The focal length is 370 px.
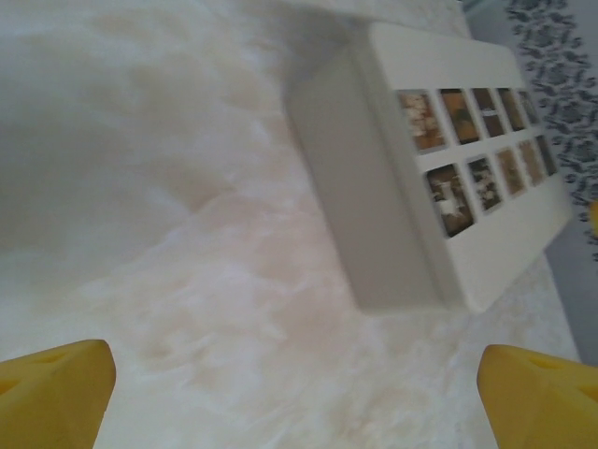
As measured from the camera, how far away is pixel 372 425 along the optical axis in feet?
0.805

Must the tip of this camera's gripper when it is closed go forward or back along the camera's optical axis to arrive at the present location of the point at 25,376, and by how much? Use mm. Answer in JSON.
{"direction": "back", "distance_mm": 23}

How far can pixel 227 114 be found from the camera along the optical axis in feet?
0.765

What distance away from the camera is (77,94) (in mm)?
180

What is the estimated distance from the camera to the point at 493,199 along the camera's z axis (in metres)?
0.245

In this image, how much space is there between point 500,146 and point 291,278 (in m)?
0.188

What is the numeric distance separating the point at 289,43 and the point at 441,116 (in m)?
0.134

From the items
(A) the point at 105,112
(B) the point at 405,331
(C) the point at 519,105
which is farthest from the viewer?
(C) the point at 519,105

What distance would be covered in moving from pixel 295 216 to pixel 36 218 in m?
0.144

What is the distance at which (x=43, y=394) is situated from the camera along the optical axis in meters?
0.069

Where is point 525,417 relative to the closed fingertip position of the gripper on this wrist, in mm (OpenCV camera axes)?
(48, 6, -17)

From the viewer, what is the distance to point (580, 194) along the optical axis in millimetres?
525

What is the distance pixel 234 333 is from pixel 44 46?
0.172m

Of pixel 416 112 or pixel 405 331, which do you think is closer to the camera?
pixel 416 112

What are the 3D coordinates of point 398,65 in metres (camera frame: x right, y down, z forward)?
(0.061, -0.093, 0.210)

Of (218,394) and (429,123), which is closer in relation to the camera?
(218,394)

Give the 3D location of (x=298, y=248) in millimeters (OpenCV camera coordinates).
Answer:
(4, 14, 243)

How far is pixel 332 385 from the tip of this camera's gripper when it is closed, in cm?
15.6

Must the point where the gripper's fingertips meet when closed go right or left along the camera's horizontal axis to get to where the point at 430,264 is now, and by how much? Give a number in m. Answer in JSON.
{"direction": "right", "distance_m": 0.076}

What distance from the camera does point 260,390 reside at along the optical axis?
20.2cm

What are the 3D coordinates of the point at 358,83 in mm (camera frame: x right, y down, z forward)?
(38, -84, 214)

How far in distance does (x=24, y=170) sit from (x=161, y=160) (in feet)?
0.203

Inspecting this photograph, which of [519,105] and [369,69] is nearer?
[369,69]

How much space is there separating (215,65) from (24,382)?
21.5 cm

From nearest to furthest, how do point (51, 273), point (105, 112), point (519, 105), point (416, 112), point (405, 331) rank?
point (51, 273) → point (105, 112) → point (416, 112) → point (405, 331) → point (519, 105)

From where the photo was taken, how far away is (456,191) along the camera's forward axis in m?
0.216

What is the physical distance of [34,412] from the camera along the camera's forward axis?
0.221ft
